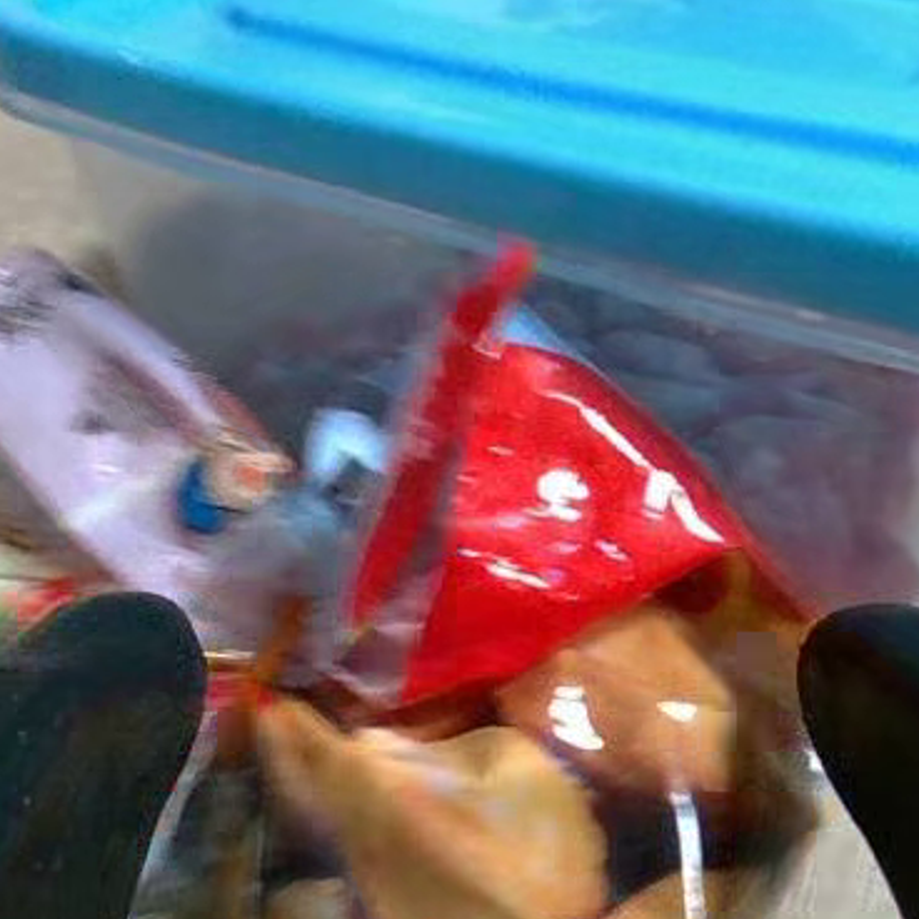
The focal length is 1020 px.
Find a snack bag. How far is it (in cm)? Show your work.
Position in the image: (508, 852)
Edge pixels: (336, 663), (762, 899)
Size in the image = √((762 - 336)² + (899 - 663)²) = 487 px
Real size ≈ 4.9 cm
Distance from the camera = focal length × real size / size in the image = 1020 × 4.9 / 487 = 10.3 cm
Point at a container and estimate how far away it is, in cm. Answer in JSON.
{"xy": [870, 213], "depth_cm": 9.7}
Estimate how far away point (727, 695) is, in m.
0.104
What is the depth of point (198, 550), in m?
0.130
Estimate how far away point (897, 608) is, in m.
0.096
